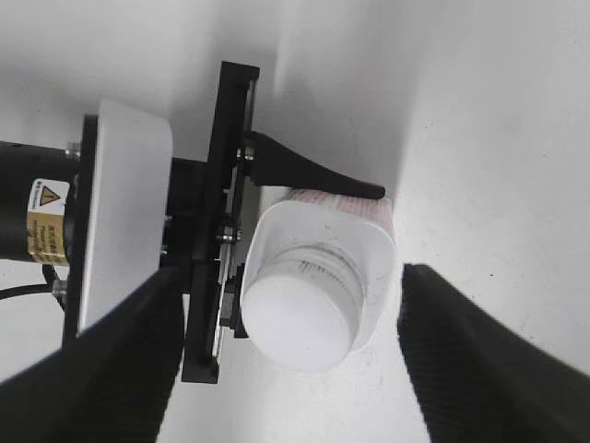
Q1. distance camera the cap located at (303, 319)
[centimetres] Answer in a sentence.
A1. From the lens, the cap located at (303, 319) is about 14.4 cm away.

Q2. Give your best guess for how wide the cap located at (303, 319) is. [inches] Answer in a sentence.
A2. Width-wise, the cap located at (303, 319) comes in at 1.5 in.

